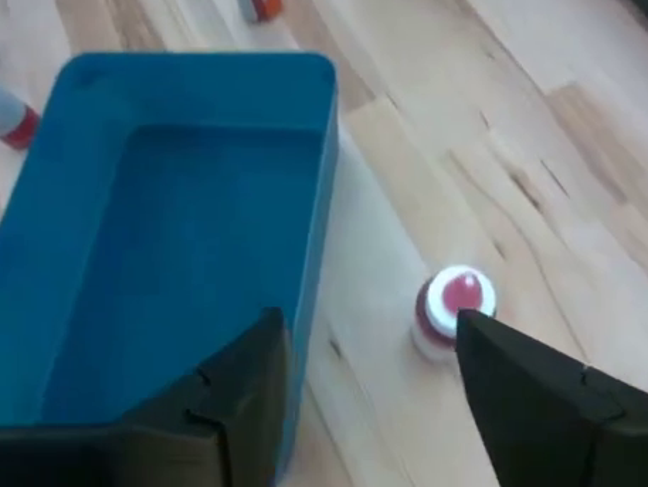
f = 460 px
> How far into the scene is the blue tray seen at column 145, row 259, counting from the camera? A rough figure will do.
32 cm.
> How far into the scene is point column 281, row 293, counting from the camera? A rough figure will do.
30 cm.
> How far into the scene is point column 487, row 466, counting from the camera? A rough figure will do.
25 cm.
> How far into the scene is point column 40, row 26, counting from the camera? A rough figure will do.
42 cm.
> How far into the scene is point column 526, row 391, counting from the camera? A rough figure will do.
7 cm.
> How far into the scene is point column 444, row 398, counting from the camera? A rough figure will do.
26 cm.
